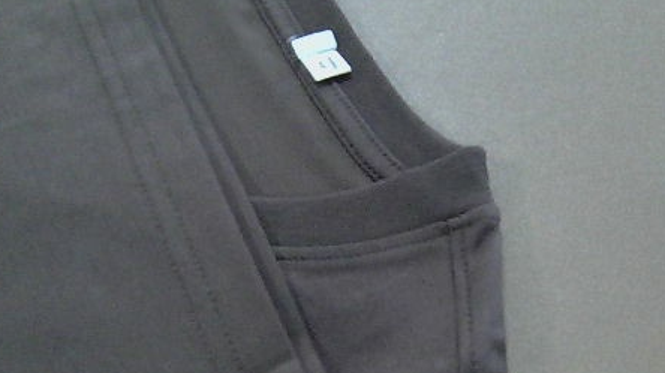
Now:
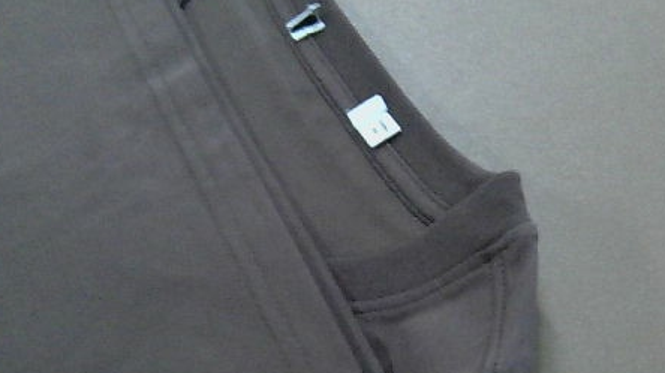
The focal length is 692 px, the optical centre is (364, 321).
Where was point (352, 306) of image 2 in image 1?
[276, 251]
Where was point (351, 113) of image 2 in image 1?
[295, 42]
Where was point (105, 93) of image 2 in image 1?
out of view
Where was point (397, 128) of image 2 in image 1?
[348, 68]
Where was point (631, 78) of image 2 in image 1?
[615, 37]
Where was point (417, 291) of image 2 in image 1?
[353, 243]
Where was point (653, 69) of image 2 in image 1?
[640, 30]
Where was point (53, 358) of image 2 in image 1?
out of view
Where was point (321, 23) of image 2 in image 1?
out of view
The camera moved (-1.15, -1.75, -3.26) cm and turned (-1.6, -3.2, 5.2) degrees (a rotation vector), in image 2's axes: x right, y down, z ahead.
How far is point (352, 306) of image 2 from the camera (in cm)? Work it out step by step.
Match in image 1: (276, 251)
Lens distortion: small
Corrected for the turn = (276, 251) rotated by (1.6, 3.2, -5.2) degrees = (308, 238)
Parallax in y = 238 − 306 = -68 px
Pixels from centre = 238 − 321 = -83 px
Depth = (focal length × move down − pixels from centre × move ahead) / parallax = (692 × (-1.75) − (-83) × (-3.26)) / (-68) = (-1211 − 270.58) / (-68) = -1481.58 / (-68) = 21.8 cm
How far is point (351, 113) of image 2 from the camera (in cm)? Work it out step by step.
Match in image 1: (295, 42)
Lens distortion: small
Corrected for the turn = (295, 42) rotated by (1.6, 3.2, -5.2) degrees = (307, 27)
Parallax in y = 27 − 113 = -86 px
Pixels from centre = 27 − 321 = -294 px
Depth = (focal length × move down − pixels from centre × move ahead) / parallax = (692 × (-1.75) − (-294) × (-3.26)) / (-86) = (-1211 − 958.44) / (-86) = -2169.44 / (-86) = 25.2 cm
